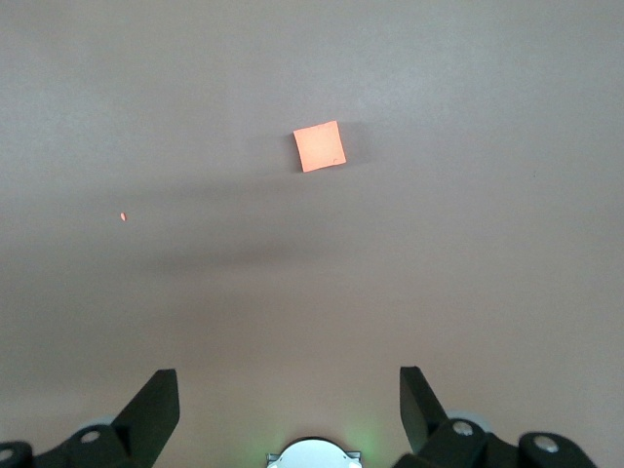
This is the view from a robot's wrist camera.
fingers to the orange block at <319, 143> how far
416 millimeters
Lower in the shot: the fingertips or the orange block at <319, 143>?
the fingertips
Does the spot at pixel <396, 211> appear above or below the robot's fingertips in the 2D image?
above
